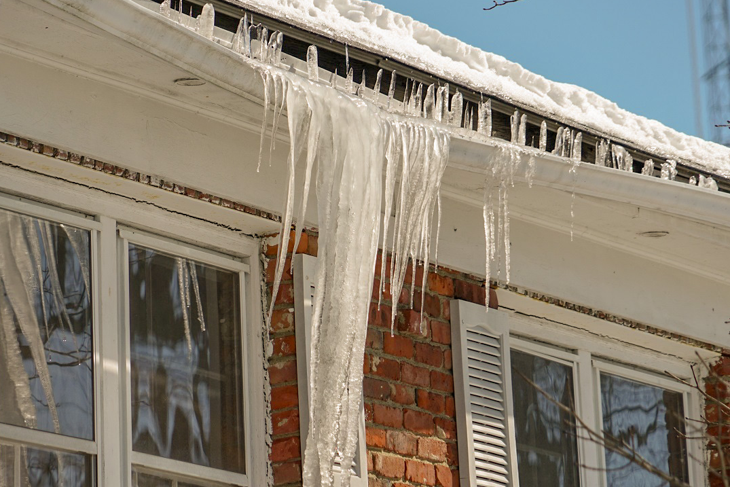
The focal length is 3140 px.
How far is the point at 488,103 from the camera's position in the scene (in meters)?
12.1

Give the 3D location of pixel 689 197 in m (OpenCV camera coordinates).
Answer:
(1.27, -0.18, 12.28)

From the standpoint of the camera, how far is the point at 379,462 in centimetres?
1134

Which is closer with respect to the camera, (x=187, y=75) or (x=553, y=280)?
(x=187, y=75)

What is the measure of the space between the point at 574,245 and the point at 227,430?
119 inches

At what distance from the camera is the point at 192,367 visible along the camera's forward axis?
10.7 metres

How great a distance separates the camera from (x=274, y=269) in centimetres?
1131

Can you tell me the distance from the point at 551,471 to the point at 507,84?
1.64 m

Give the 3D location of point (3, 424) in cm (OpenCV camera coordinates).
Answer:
(-107, 53, 924)

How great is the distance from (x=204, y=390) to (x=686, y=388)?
13.4ft

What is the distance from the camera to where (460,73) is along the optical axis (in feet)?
41.1

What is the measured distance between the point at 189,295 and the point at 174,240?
0.66 feet

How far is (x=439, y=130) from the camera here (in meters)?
10.8

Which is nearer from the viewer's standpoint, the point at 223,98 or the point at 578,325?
the point at 223,98

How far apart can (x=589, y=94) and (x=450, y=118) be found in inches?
98.7

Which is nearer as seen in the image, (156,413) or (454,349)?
(156,413)

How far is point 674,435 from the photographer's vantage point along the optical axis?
560 inches

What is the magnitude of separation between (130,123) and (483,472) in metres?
2.36

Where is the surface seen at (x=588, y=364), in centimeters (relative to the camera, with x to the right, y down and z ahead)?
(95, 52, 1338)

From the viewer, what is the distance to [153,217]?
1062 centimetres

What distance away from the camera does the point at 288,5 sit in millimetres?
11712
